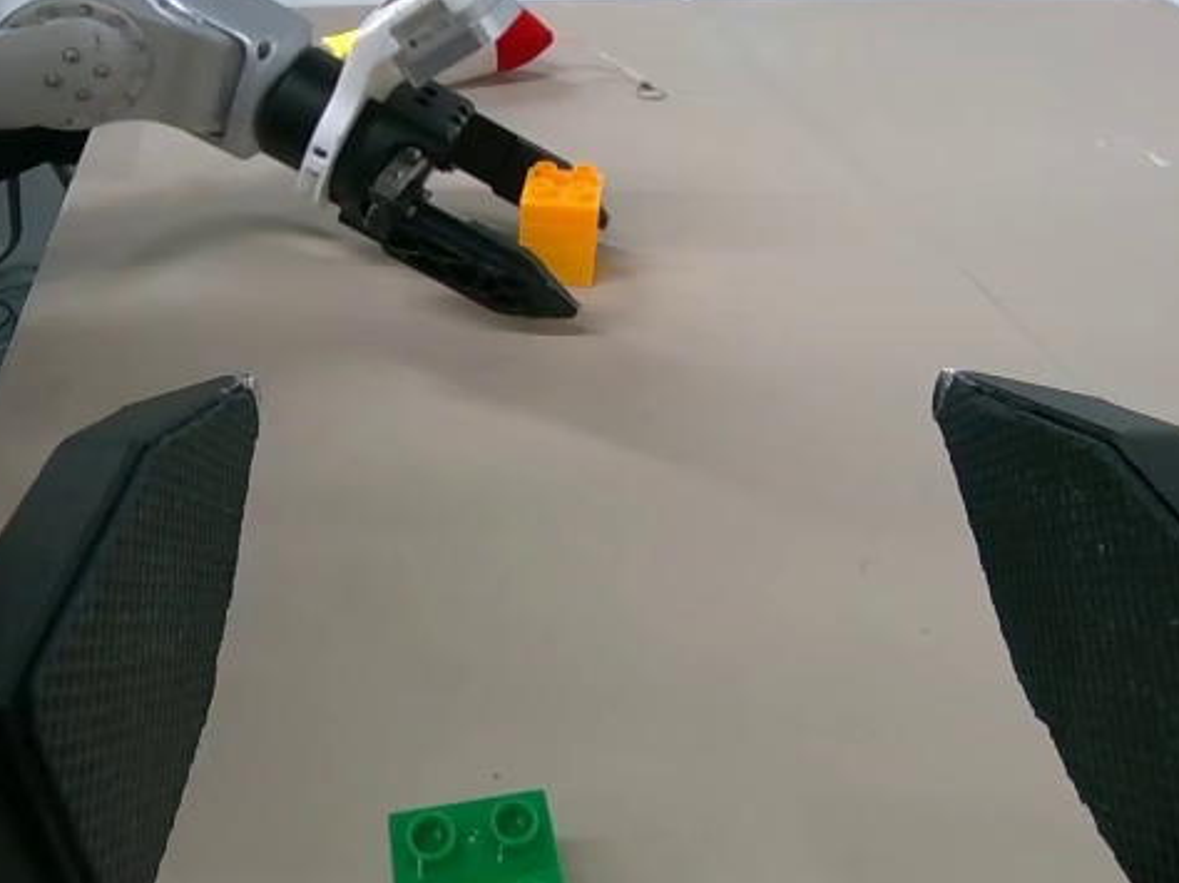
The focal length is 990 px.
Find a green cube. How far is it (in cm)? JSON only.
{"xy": [481, 851], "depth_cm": 17.7}
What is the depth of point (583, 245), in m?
0.377
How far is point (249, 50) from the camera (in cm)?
35.6
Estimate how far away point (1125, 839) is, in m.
0.072
